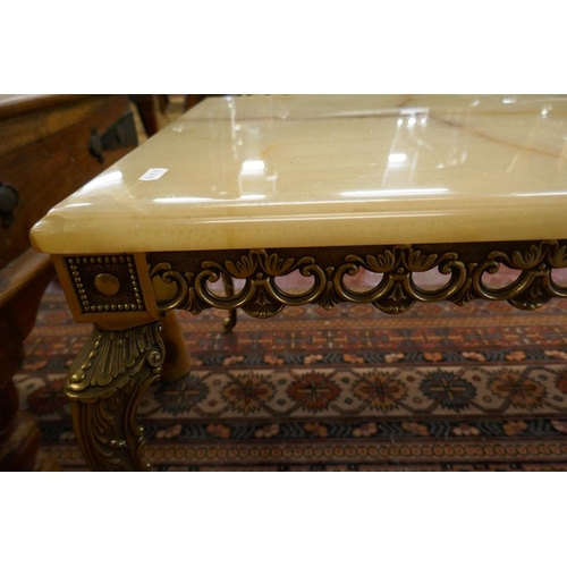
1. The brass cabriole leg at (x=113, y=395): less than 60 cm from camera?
yes
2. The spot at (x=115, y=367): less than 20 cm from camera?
no
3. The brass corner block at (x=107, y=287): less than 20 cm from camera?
no
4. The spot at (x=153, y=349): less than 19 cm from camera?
no
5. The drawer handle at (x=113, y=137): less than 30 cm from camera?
no
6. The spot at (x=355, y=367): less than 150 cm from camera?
yes
